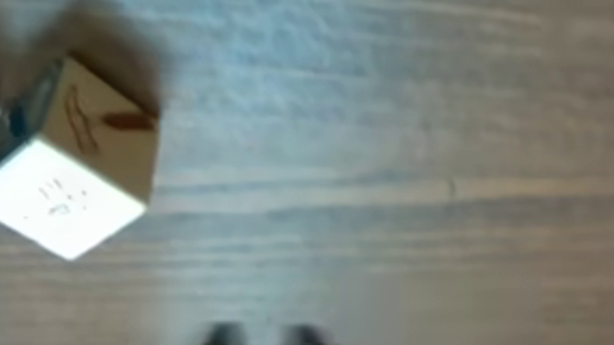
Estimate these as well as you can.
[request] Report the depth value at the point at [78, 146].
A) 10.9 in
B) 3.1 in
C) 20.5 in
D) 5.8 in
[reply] D)
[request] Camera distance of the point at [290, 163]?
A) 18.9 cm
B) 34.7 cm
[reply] A)
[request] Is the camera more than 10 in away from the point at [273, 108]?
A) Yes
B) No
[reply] B)
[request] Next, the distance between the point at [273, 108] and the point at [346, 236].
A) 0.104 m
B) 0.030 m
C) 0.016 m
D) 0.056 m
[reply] D)
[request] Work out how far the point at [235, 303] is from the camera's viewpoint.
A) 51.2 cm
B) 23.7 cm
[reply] B)
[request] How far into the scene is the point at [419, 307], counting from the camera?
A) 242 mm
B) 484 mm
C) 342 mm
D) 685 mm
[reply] A)
